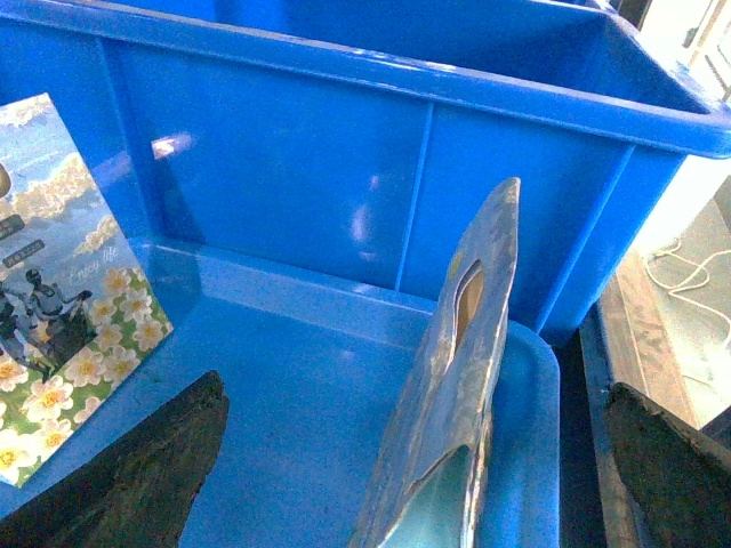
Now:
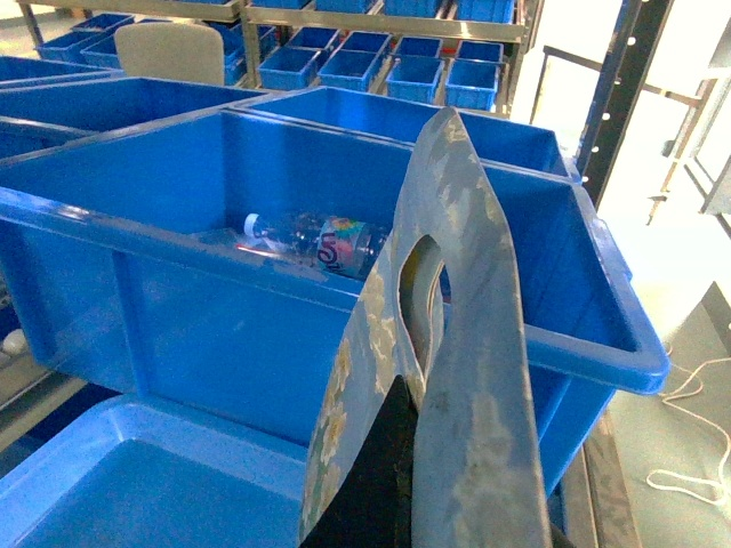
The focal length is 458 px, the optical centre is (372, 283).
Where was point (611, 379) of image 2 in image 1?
[682, 142]
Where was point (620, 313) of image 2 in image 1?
[685, 93]
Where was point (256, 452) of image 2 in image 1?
[280, 281]
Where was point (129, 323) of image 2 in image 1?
[133, 139]
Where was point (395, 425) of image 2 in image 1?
on the gripper
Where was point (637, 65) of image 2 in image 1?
out of view
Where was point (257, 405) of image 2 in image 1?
[279, 230]
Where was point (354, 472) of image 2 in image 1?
on the gripper
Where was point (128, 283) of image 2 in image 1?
[126, 86]
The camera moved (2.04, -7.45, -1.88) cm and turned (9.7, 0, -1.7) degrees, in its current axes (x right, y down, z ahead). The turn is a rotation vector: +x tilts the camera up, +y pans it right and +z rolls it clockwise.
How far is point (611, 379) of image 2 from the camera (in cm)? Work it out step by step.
Same point in image 1: (682, 142)
Lens distortion: small
Without the rotation = (682, 142) rotated by (-9.7, 0, 1.7) degrees = (674, 232)
Disparity in y = 232 − 379 = -147 px
Pixels from centre = 232 − 283 = -51 px
Depth = (focal length × move down − pixels from centre × move ahead) / disparity = (458 × (-7.45) − (-51) × (-1.88)) / (-147) = (-3412.1 − 95.88) / (-147) = -3507.98 / (-147) = 23.9 cm
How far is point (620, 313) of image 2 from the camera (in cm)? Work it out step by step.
Same point in image 1: (685, 93)
Lens distortion: small
Without the rotation = (685, 93) rotated by (-9.7, 0, 1.7) degrees = (673, 187)
Disparity in y = 187 − 313 = -126 px
Pixels from centre = 187 − 283 = -96 px
Depth = (focal length × move down − pixels from centre × move ahead) / disparity = (458 × (-7.45) − (-96) × (-1.88)) / (-126) = (-3412.1 − 180.48) / (-126) = -3592.58 / (-126) = 28.5 cm
